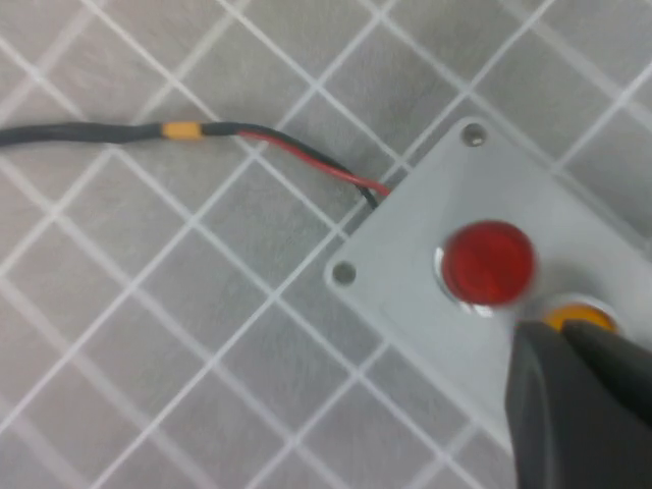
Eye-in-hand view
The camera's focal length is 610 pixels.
Input: If I'm looking through this camera, how far away is the box lid seen at (396, 255)? Use centimeters. Roughly is fine. Reply in plain English.
Output: In camera coordinates, the box lid seen at (396, 255) has a depth of 21 cm.
Input: From this vantage point, how far off is the point at (300, 31)? Use centimeters. Roughly is fine. Reply in plain English.
Output: The camera is separated from the point at (300, 31) by 28 cm.
Input: Quick one: the point at (220, 262) or the orange button seen at (578, 312), which is farther out from the camera? Reply in plain English.
Output: Looking at the orange button seen at (578, 312) and the point at (220, 262), the one further back is the point at (220, 262).
Input: Give me the direct distance from the orange button seen at (578, 312) to the point at (300, 31). Use centimeters. Roughly is fine. Reply in plain English.
Output: Taking depth into account, the orange button seen at (578, 312) and the point at (300, 31) are 17 cm apart.
Input: From where this photo was taken, how far away is the red button seen at (490, 263)? Use centimeters. Roughly is fine. Reply in plain English.
Output: The red button seen at (490, 263) sits 19 cm from the camera.
Input: Which object, the point at (594, 289) or the point at (592, 106), has more distance to the camera? Reply in plain English.
Output: Of the point at (594, 289) and the point at (592, 106), the one farther from the camera is the point at (592, 106).
Input: At what distance from the camera does the point at (301, 455) appear? Use centimeters. Roughly is fine. Reply in plain English.
Output: The range from the camera to the point at (301, 455) is 27 cm.
